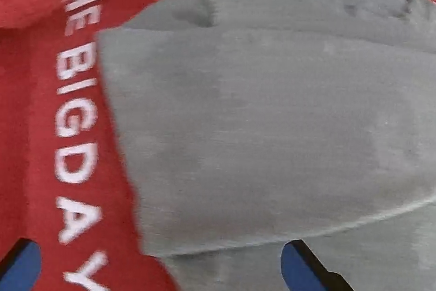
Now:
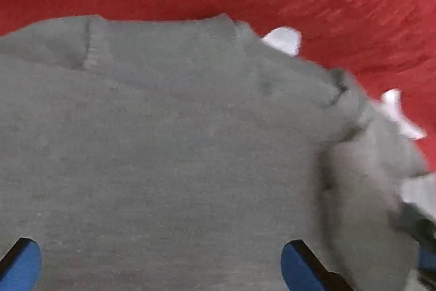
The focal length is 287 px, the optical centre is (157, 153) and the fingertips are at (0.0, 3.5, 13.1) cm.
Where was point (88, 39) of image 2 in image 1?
[206, 3]
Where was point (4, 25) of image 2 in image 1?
[123, 13]
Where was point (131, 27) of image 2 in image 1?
out of view
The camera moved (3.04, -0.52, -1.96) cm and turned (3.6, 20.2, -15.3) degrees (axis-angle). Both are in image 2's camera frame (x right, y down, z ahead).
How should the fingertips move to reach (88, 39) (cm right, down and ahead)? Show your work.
Match in image 1: (206, 3)
Lens distortion: too large to triangulate
Depth by eye ≈ 17.2 cm
Right of the camera ≈ -4.5 cm
Down from the camera ≈ -7.4 cm
From the fingertips = (right, down, depth) − fingertips = (-4.5, -7.4, 17.2) − (0.0, 3.5, 13.1) = (-4.5, -10.9, 4.1) cm
Is that point where the fingertips would close? no
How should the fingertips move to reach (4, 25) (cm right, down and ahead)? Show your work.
Match in image 1: (123, 13)
Lens distortion: too large to triangulate
Depth by eye ≈ 16.6 cm
Right of the camera ≈ -10.7 cm
Down from the camera ≈ -8.9 cm
From the fingertips = (right, down, depth) − fingertips = (-10.7, -8.9, 16.6) − (0.0, 3.5, 13.1) = (-10.7, -12.4, 3.5) cm
Is that point where the fingertips would close? no
